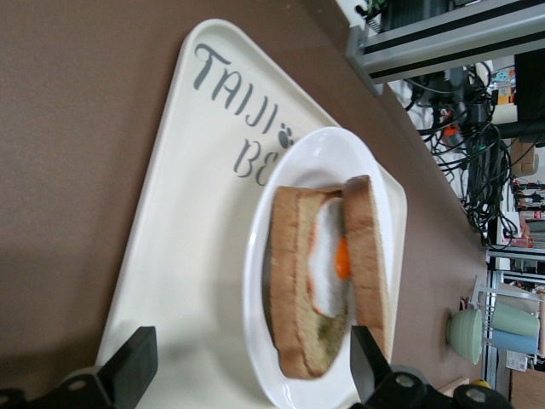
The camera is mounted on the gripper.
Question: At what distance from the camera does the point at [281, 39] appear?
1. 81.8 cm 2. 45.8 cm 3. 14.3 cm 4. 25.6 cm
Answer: 4. 25.6 cm

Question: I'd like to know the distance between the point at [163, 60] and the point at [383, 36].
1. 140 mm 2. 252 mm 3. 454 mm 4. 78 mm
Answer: 2. 252 mm

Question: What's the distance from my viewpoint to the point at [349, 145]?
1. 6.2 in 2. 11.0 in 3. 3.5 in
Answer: 2. 11.0 in

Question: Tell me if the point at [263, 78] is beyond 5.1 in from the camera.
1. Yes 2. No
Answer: 1. Yes

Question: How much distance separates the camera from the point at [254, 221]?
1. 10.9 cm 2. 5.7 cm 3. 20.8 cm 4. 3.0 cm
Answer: 3. 20.8 cm

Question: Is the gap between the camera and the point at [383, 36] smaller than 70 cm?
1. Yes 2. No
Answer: 1. Yes

